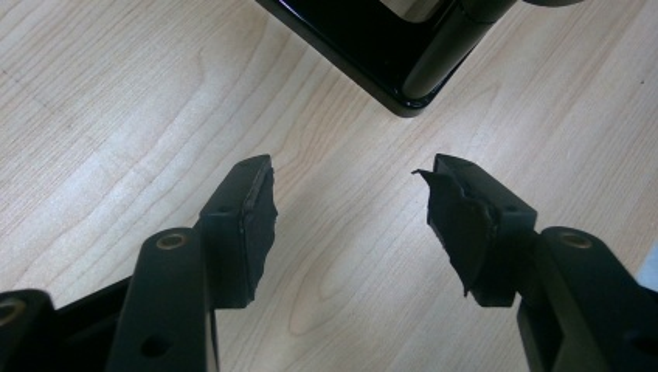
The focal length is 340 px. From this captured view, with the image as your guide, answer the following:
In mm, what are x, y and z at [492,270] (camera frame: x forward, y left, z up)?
(80, -39, -20)

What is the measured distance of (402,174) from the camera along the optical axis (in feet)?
0.588

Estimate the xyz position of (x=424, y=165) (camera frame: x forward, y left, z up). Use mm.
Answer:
(181, -51, 11)

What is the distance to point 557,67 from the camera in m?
0.197

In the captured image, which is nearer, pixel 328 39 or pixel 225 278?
pixel 225 278

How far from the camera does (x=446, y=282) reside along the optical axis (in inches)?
6.86

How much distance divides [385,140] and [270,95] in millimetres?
65

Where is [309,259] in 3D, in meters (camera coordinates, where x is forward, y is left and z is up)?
(0.169, 0.010, -0.037)

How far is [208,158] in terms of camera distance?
0.171m

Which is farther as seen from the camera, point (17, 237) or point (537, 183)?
point (537, 183)

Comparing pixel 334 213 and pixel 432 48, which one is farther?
pixel 334 213

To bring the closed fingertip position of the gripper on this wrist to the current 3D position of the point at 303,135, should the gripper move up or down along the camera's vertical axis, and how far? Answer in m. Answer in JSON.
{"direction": "up", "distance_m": 0.022}

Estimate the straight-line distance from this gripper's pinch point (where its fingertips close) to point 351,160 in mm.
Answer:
71

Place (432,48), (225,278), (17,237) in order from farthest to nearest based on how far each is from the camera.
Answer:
1. (17,237)
2. (432,48)
3. (225,278)

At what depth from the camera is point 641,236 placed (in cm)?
18.8

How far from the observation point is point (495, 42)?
0.639 feet

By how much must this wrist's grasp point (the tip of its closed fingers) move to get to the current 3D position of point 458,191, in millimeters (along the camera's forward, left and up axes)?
(-14, -31, -6)

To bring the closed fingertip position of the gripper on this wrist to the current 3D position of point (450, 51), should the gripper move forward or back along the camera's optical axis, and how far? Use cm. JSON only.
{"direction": "forward", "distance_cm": 2.2}

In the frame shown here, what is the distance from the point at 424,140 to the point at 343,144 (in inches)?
1.75

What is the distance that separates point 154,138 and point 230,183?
10.1 cm

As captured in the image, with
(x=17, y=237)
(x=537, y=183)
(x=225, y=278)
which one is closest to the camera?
(x=225, y=278)

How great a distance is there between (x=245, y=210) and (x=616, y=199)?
0.701ft

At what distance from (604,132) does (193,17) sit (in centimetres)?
24.1

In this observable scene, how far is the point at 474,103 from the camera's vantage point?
0.189 metres

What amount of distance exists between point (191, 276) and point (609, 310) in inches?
2.87

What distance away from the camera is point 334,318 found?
167 millimetres

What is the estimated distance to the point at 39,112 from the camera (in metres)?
0.165
